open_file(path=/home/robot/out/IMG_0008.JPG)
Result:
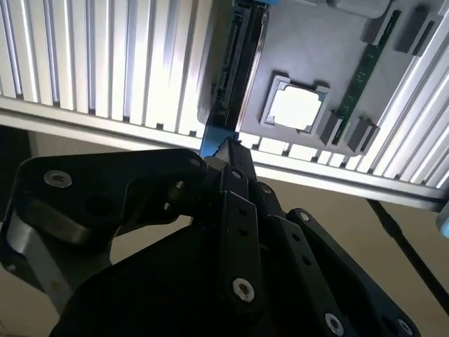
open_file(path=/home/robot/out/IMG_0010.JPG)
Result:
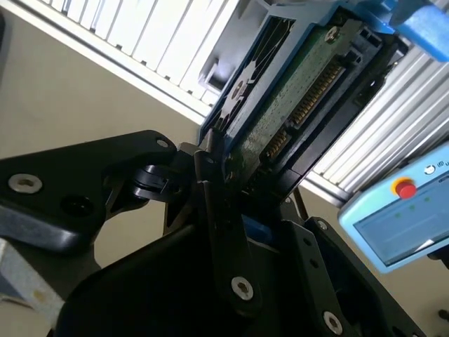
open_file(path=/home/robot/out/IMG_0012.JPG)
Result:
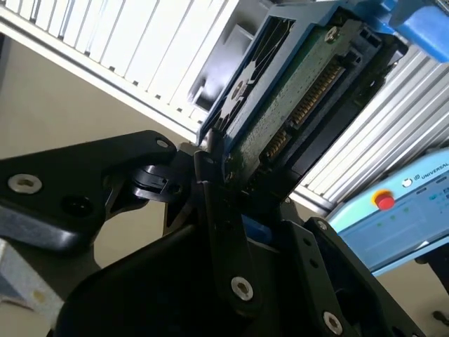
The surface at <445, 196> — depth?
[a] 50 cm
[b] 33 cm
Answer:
a
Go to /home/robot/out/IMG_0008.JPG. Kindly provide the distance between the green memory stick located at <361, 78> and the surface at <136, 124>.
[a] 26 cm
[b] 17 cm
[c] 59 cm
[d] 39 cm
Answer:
a
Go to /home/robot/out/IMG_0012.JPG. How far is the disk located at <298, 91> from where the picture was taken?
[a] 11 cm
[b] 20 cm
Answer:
a
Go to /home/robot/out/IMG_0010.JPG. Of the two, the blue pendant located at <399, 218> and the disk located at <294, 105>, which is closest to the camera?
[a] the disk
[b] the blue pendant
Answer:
a
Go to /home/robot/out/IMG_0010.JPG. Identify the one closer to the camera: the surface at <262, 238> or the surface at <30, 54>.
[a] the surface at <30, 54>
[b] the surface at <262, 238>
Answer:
b
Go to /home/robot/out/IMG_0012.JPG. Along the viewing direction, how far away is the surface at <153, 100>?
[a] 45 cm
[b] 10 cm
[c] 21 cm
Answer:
a
